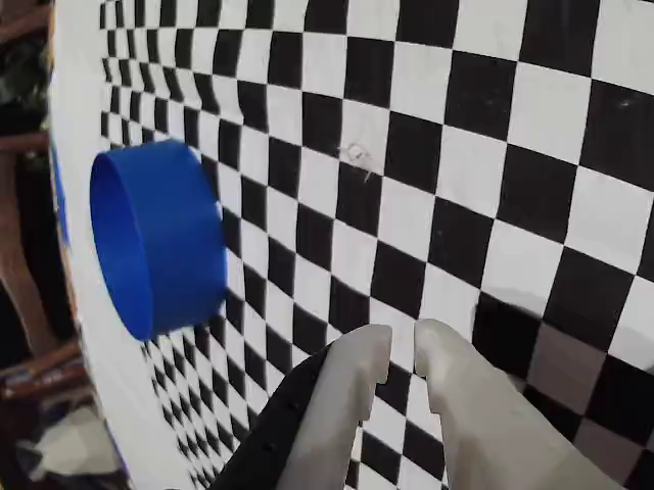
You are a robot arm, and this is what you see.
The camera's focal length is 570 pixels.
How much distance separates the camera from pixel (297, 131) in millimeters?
187 millimeters

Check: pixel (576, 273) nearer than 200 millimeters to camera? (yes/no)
yes

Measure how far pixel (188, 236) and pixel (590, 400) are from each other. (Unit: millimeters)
180 millimeters

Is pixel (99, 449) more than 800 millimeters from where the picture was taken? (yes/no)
yes

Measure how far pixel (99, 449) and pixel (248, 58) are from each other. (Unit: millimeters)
1287 millimeters

